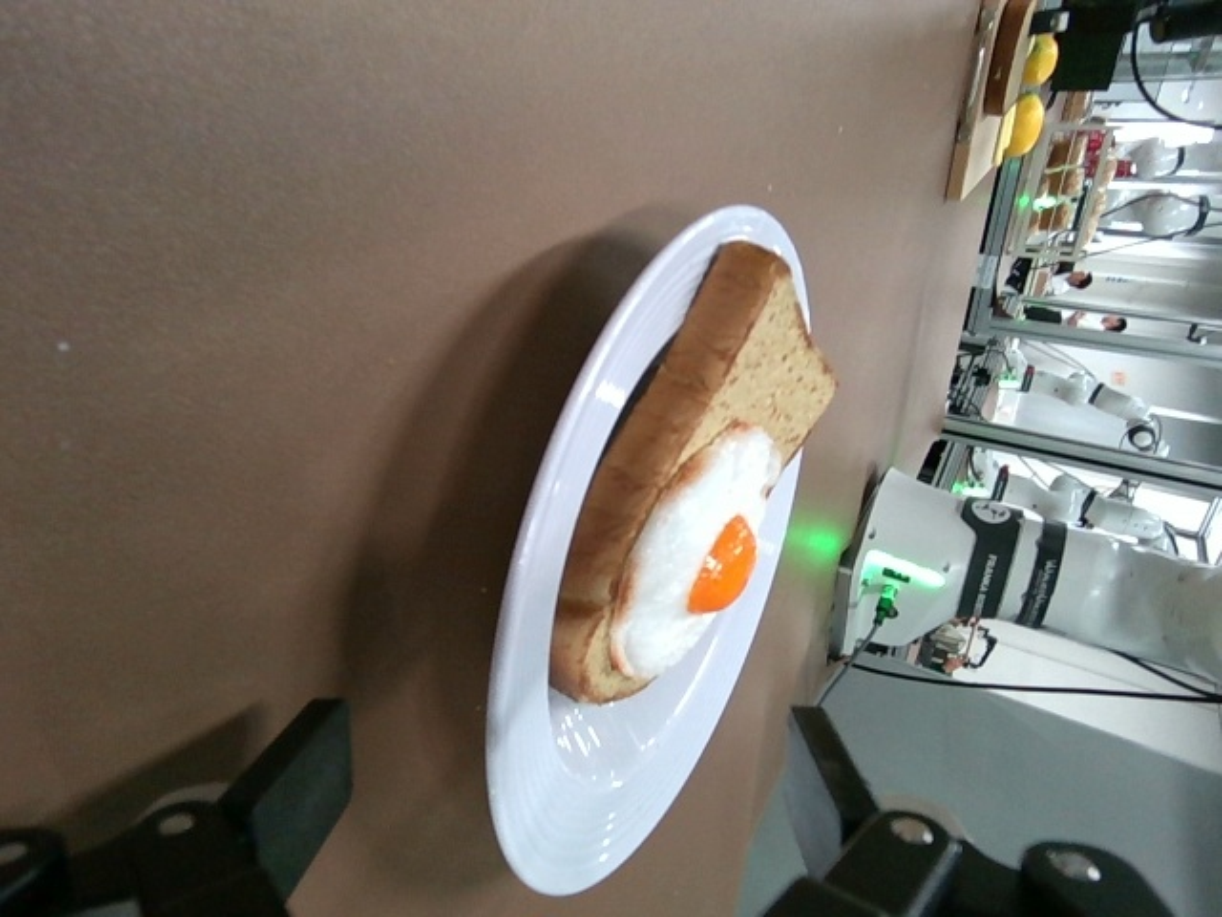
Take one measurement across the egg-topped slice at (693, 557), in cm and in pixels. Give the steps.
True size ~ 8.8 cm
Opposite edges: (634, 676), (758, 428)
Apparent size = sqrt((758 - 634)**2 + (676 - 428)**2) = 277 px
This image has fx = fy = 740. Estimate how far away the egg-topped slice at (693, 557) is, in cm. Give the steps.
Distance = focal length * true size / apparent size = 740 * 8.8 / 277 = 23.5 cm
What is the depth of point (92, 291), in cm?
10.2
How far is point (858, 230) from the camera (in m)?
0.48
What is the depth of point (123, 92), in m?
0.10
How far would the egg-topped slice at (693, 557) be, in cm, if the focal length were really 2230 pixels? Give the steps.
Distance = focal length * true size / apparent size = 2230 * 8.8 / 277 = 70.8 cm
